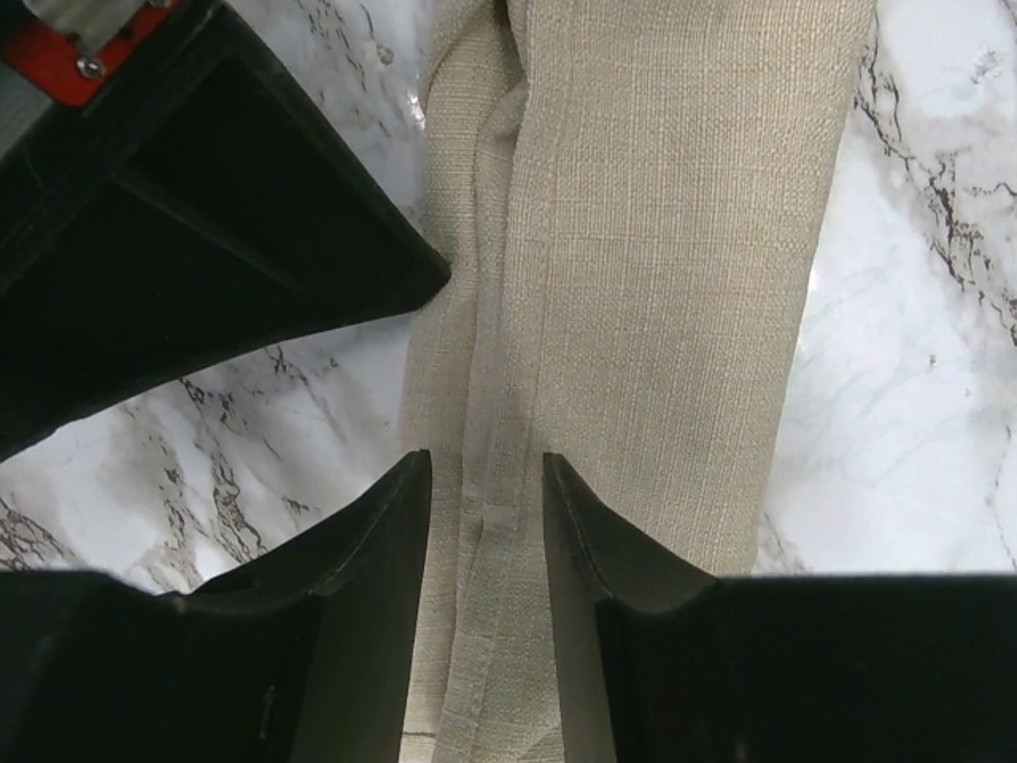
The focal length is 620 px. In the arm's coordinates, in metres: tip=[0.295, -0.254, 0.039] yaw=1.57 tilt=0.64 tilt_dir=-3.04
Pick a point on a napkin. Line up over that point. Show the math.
Napkin: at (668, 239)
Spot straight below the gripper: (489, 457)
Error right in the image ≈ 0.041 m
Error up in the image ≈ 0.053 m
Image right, in the arm's axes = (cos(yaw), sin(yaw)) = (cos(1.57), sin(1.57)) = (0.001, 1.000)
Image up, in the arm's axes = (-sin(yaw), cos(yaw)) = (-1.000, 0.001)
Move = error right × image right + error up × image up = 0.041 × (0.001, 1.000) + 0.053 × (-1.000, 0.001) = (-0.053, 0.041) m
Target = tip + move = (0.295, -0.254) + (-0.053, 0.041) = (0.242, -0.213) m
Distance to move = √((-0.053)² + 0.041²) = 0.067 m
Lined up before moving (within 0.02 m)? 0.067 ≥ 0.02, so no
